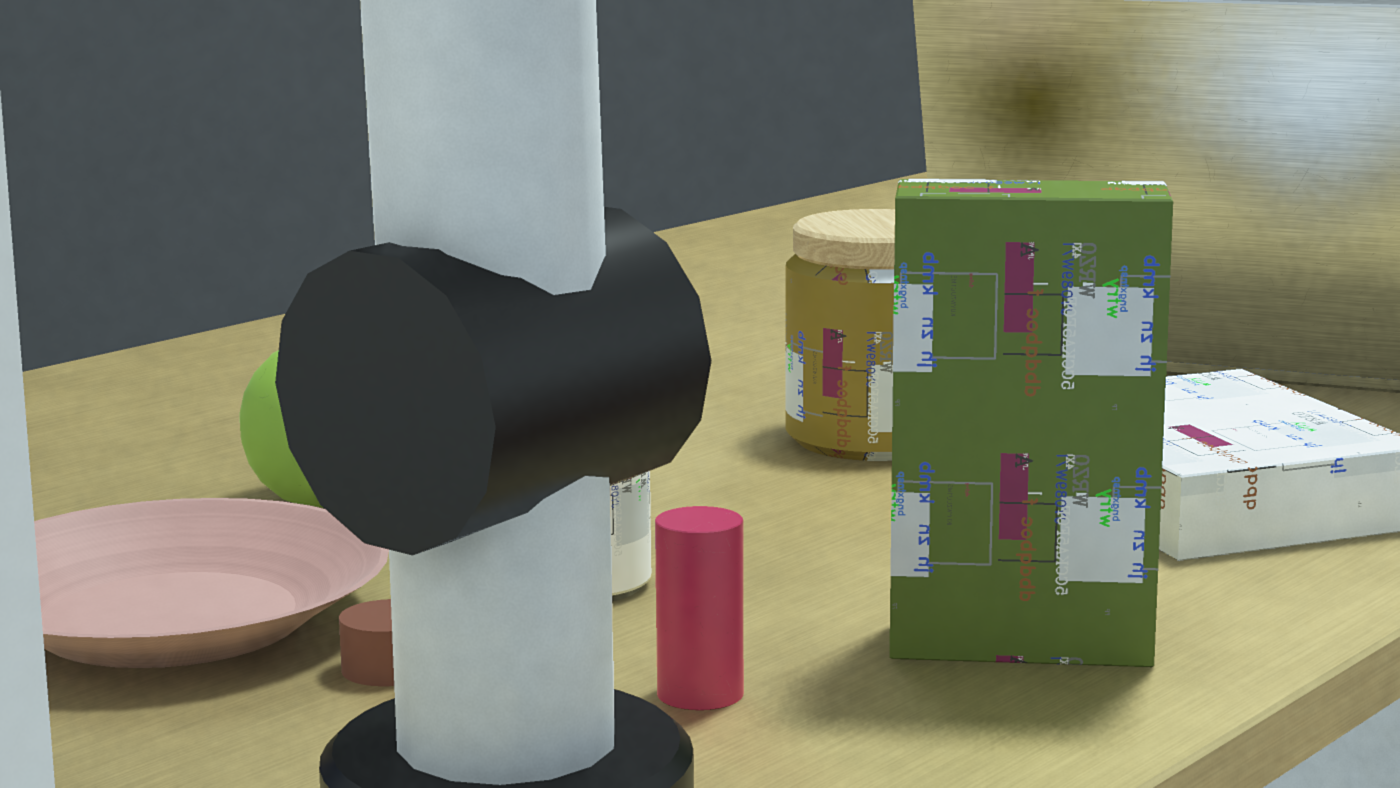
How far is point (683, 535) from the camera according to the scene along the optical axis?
0.845 metres

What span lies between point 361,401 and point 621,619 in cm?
28.8

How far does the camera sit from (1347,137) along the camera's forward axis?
47.87 inches

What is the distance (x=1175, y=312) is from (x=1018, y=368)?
0.451 m

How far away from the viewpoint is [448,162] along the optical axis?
2.195 feet

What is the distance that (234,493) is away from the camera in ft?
3.677

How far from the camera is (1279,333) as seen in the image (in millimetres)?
1287

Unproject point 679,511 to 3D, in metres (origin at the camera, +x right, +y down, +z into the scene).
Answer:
(-0.007, 0.041, 0.867)

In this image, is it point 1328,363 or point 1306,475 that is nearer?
point 1306,475

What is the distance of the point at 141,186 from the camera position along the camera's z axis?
3311 millimetres

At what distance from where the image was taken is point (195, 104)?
10.848 ft

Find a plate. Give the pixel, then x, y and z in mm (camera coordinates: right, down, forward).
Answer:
[190,578], at (-205, 74, 991)

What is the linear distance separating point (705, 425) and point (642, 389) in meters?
0.528

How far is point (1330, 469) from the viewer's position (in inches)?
40.58

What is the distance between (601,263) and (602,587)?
3.76 inches

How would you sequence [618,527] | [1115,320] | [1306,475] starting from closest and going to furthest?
[1115,320]
[618,527]
[1306,475]

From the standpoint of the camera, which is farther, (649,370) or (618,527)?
(618,527)

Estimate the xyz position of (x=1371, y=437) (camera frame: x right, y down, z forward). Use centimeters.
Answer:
(29.0, 1.9, 106.0)
